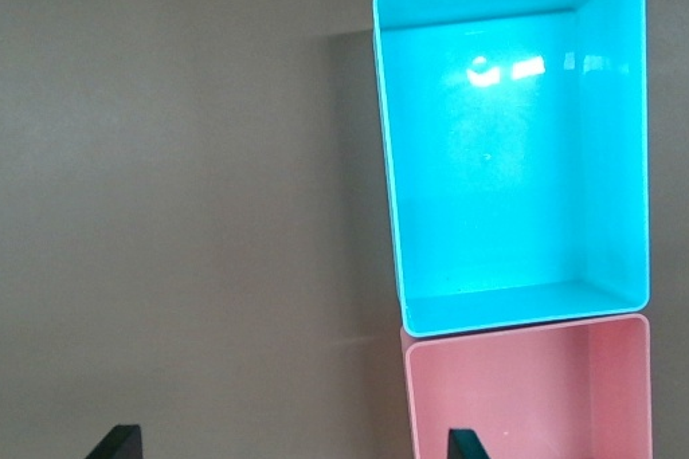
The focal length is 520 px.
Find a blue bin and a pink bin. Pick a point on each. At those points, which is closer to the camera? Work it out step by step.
Blue bin: pixel (513, 71), depth ≈ 55.4 cm
Pink bin: pixel (552, 396), depth ≈ 61.1 cm
Comparison: 55.4 < 61.1
Answer: blue bin
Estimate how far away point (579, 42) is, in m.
0.545
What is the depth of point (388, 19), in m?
0.521
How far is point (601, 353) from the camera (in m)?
0.581
